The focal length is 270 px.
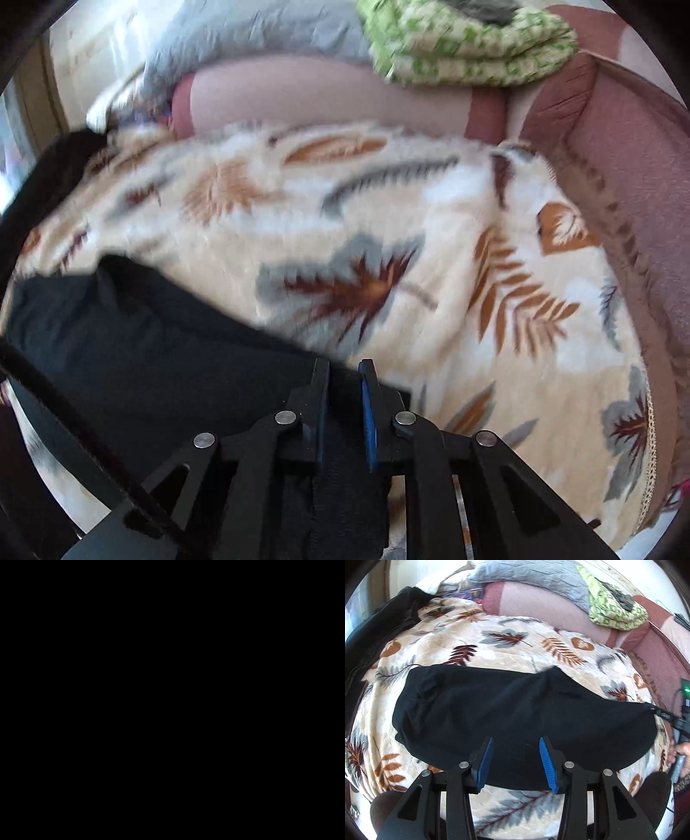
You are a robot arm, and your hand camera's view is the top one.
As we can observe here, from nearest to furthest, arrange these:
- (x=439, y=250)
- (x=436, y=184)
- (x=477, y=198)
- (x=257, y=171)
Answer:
(x=439, y=250) → (x=477, y=198) → (x=436, y=184) → (x=257, y=171)

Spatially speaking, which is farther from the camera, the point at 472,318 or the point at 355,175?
the point at 355,175

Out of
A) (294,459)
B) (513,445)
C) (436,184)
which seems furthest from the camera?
(436,184)

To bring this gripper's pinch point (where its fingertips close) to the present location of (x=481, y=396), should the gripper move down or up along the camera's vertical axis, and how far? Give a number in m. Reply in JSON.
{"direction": "down", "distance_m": 0.036}

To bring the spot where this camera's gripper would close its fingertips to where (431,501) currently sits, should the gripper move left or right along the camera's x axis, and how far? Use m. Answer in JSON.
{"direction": "right", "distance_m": 0.020}

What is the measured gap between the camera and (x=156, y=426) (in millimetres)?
138

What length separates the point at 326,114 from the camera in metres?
0.448

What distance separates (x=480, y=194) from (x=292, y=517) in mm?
339

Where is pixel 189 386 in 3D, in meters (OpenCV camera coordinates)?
(-0.106, 0.063, 0.157)

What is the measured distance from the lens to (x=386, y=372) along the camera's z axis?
0.574 feet

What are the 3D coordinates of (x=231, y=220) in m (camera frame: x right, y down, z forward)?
(-0.126, -0.087, 0.276)

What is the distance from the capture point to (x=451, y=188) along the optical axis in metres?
0.279

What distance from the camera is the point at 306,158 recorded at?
1.151ft

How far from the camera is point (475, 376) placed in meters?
0.173

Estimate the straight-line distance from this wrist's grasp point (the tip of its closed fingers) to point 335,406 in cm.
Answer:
3.6

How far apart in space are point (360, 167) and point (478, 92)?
0.352 metres

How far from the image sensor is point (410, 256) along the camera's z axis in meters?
0.234

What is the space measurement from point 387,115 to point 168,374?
548 mm

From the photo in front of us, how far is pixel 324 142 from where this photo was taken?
389mm

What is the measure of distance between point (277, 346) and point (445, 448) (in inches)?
5.62

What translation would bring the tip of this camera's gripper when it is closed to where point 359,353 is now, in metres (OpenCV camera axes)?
(0.012, 0.005, 0.058)

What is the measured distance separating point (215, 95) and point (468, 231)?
0.589 meters

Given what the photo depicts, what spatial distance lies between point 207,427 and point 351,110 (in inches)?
21.89

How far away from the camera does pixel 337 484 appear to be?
128mm

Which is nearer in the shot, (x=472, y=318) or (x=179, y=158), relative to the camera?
(x=472, y=318)

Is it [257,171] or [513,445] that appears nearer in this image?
[513,445]

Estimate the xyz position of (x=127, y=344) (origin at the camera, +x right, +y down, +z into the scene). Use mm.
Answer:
(-184, 41, 172)
